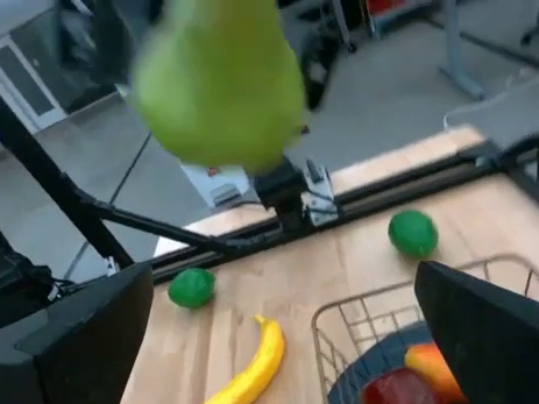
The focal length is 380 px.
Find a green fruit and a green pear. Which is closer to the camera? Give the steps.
Green fruit: pixel (412, 231), depth ≈ 54.0 cm
Green pear: pixel (218, 92), depth ≈ 15.0 cm
Comparison: 15.0 < 54.0
Closer to the camera: green pear
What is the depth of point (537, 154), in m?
0.600
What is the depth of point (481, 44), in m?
2.943
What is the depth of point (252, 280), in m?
0.690
